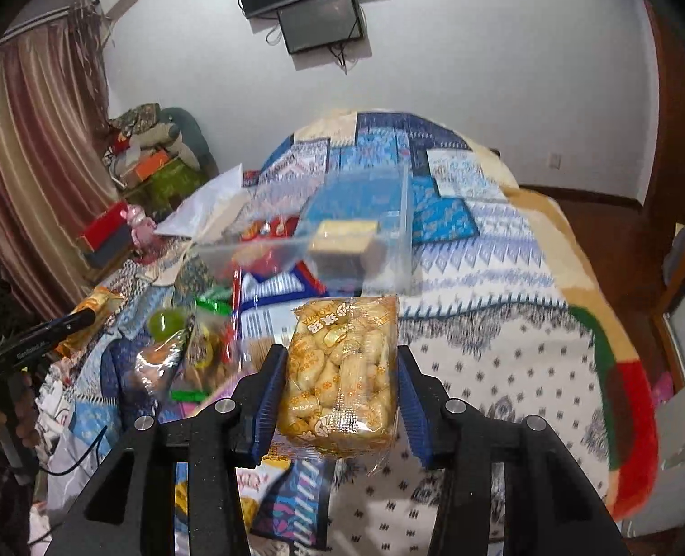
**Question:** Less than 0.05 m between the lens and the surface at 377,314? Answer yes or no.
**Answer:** No

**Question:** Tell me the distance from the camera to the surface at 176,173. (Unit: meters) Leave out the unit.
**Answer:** 1.412

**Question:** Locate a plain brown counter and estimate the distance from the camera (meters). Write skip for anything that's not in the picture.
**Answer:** skip

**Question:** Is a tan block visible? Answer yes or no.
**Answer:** Yes

